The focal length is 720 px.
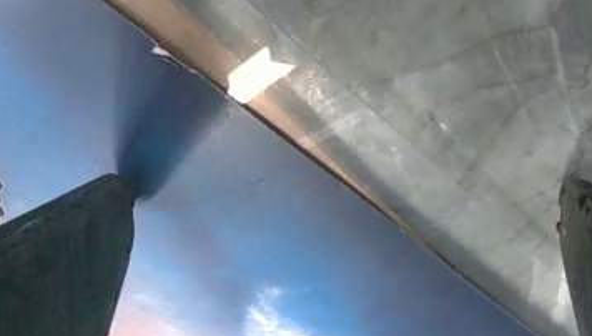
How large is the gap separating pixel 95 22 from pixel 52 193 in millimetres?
46

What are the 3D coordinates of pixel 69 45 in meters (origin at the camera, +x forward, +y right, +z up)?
(0.141, -0.043, 0.024)

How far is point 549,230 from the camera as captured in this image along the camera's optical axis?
0.502 ft

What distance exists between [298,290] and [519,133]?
0.065m

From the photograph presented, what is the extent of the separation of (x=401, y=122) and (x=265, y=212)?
37 millimetres

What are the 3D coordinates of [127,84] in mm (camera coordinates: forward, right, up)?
(145, -33, 17)

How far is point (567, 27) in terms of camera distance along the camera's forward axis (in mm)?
124

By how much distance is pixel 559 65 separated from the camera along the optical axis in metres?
0.129

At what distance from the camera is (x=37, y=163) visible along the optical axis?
0.161 meters

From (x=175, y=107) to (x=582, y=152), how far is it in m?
0.082

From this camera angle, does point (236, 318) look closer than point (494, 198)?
No

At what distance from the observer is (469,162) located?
14.5 centimetres

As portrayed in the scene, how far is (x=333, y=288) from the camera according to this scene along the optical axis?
0.171 m

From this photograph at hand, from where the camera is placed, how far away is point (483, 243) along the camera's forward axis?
15.7 centimetres

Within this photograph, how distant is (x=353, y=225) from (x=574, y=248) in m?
0.047

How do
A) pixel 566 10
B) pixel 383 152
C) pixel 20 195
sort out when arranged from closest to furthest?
pixel 566 10, pixel 383 152, pixel 20 195

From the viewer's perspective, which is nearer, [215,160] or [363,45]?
[363,45]

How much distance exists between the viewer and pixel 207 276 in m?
0.174

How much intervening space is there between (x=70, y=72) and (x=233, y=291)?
6.4 centimetres

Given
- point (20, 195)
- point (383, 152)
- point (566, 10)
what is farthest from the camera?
point (20, 195)

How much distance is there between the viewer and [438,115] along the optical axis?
0.140 m

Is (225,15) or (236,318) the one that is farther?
(236,318)

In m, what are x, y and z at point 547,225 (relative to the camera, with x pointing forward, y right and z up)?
(0.152, 0.054, -0.012)
